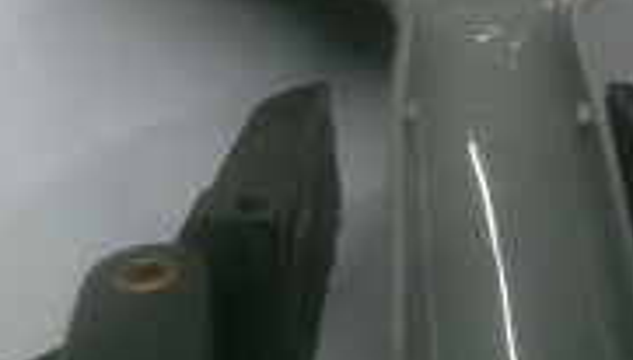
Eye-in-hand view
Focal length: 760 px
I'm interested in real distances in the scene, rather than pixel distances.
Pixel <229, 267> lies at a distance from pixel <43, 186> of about three inches.
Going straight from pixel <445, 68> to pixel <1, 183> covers three inches.
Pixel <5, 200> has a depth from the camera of five inches.
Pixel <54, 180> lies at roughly five inches from the camera.
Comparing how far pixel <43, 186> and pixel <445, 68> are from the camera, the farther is pixel <43, 186>.
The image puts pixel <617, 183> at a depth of three inches.
